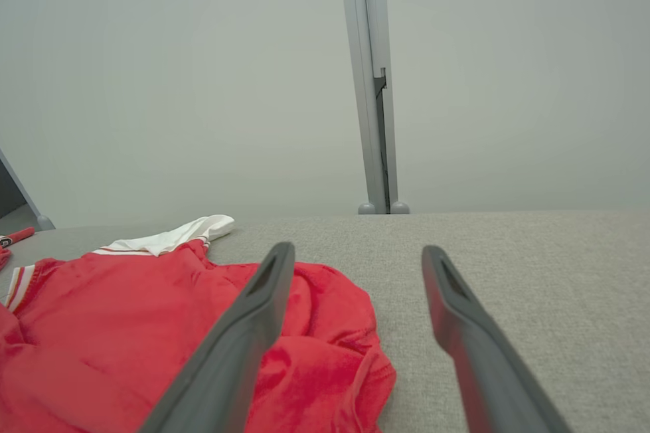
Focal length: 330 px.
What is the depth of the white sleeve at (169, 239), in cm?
37.2
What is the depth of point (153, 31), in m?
0.591
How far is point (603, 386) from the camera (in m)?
0.173
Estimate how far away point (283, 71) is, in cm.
58.7
